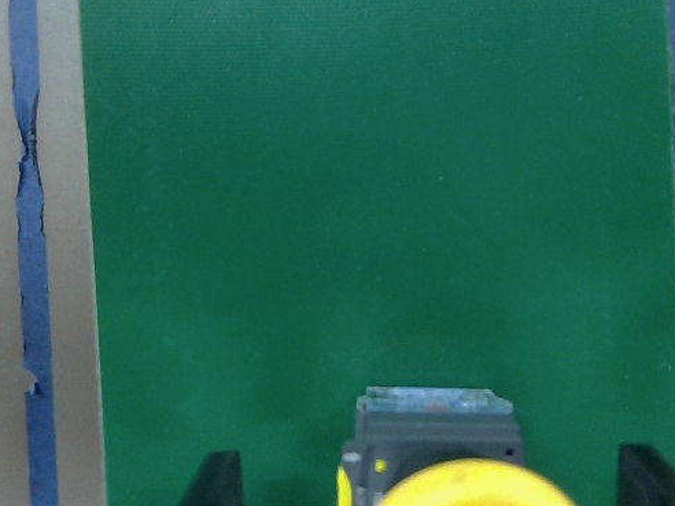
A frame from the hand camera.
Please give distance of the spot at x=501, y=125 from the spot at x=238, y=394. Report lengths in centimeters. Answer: 9.5
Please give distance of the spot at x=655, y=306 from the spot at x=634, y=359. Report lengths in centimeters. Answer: 1.5
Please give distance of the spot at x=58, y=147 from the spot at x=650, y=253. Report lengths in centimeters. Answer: 20.0
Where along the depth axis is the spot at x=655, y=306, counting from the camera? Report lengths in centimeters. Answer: 15.7
